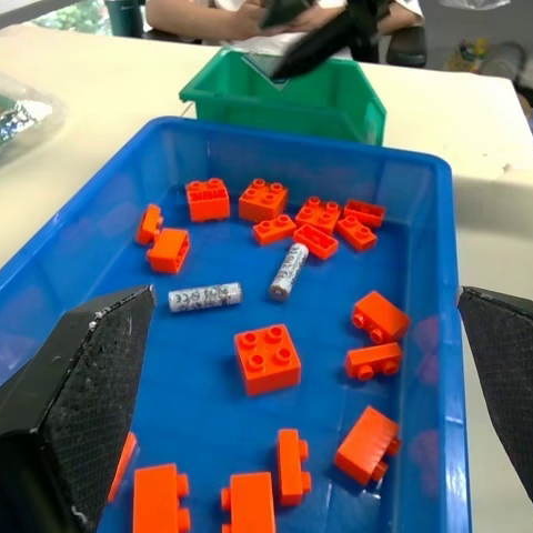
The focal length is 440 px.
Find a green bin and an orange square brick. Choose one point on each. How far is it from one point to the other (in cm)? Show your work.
Green bin: at (340, 88), depth ~ 44.8 cm
Orange square brick: at (269, 360), depth ~ 24.2 cm
Gap in the image plane ~ 24.7 cm
Depth gap = 44.8 - 24.2 = 20.6 cm
Distance = sqrt(gap in the image plane**2 + depth gap**2) = sqrt(24.7**2 + 20.6**2) = 32.2 cm
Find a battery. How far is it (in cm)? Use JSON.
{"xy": [281, 288], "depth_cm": 28.8}
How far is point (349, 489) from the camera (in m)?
0.208
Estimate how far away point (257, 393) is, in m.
0.243
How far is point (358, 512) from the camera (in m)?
0.200
